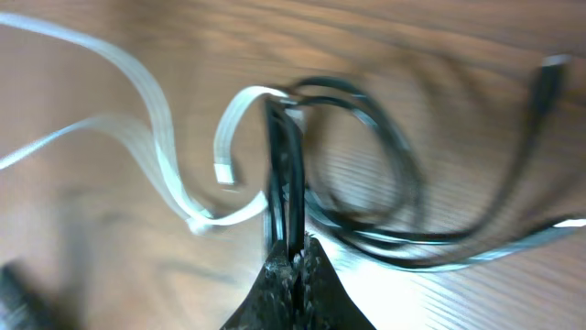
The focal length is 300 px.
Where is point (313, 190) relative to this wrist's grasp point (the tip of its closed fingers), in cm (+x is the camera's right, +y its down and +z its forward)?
(1.7, -1.6, 11.8)

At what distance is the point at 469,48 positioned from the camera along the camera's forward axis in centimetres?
16.6

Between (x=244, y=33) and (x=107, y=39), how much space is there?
222mm

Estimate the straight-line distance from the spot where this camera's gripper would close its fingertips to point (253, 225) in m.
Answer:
0.147

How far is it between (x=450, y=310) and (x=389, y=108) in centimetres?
12.2

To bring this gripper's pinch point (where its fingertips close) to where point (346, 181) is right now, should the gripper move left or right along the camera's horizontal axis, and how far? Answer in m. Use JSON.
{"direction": "right", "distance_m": 0.038}

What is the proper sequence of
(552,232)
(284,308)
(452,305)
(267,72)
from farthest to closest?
(267,72), (452,305), (552,232), (284,308)

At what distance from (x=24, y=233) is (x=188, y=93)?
1.400ft

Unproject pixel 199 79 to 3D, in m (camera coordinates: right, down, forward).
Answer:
(-0.085, -0.078, 0.276)

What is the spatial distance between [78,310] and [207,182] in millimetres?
290

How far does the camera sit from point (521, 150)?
15.2 cm

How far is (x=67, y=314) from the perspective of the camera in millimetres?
398

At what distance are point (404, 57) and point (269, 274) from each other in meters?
0.162

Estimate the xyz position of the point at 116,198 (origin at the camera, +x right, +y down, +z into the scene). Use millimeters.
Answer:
(-201, 40, 342)

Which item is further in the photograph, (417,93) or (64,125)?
(64,125)

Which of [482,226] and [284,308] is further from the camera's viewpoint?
[482,226]

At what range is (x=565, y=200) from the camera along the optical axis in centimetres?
14.3

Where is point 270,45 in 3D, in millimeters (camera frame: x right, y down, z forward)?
(-16, -94, 235)

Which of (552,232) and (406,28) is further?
(406,28)

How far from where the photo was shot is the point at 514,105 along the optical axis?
15.4 centimetres

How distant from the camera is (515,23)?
155 millimetres

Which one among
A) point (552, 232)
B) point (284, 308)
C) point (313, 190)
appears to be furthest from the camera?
point (313, 190)

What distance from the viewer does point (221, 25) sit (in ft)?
0.865

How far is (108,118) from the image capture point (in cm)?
35.6

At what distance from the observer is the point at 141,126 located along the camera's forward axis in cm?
32.0

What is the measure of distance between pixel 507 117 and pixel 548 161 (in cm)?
2.8

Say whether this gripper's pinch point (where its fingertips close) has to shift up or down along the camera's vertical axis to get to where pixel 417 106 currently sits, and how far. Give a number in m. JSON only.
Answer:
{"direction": "up", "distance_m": 0.069}
